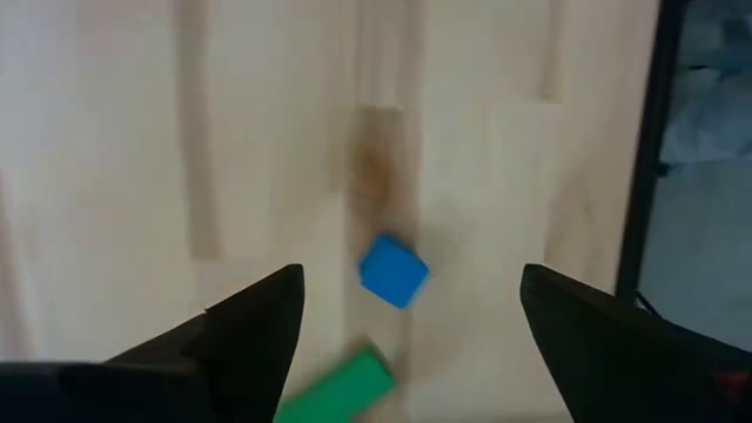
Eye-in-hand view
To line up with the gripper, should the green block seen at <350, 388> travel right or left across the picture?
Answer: right
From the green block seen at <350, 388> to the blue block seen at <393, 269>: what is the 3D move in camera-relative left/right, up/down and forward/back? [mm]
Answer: right by 27, up by 81 and back by 26
